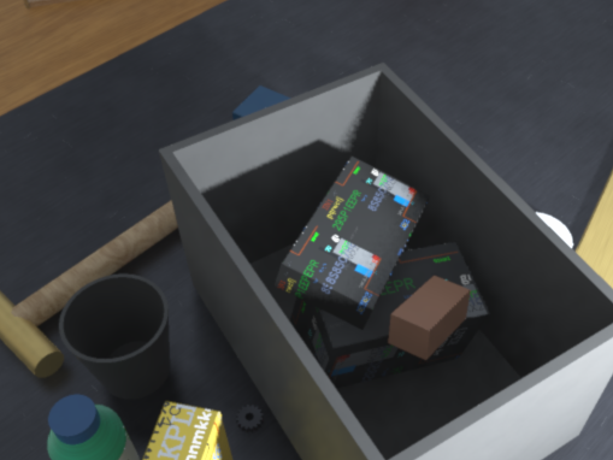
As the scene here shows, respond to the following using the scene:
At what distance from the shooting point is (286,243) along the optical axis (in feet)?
2.414

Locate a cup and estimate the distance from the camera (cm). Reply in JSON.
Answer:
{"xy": [118, 331], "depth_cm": 66.4}

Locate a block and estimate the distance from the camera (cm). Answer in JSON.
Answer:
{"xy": [429, 317], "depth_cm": 52.5}

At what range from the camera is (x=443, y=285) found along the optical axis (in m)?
0.558

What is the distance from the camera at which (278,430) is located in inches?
24.48

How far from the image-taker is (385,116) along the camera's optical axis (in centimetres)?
66.7

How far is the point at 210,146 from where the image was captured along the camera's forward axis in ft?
1.974

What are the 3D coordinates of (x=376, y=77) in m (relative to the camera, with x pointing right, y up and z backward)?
(0.058, 0.126, -0.645)

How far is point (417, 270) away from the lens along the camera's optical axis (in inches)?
23.59

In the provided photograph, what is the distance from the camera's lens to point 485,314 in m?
0.587

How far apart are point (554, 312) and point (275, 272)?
0.269m

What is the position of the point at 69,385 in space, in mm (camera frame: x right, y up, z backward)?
(-195, -129, -656)

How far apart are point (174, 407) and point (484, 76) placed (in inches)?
23.27

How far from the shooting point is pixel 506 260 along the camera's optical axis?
584 millimetres
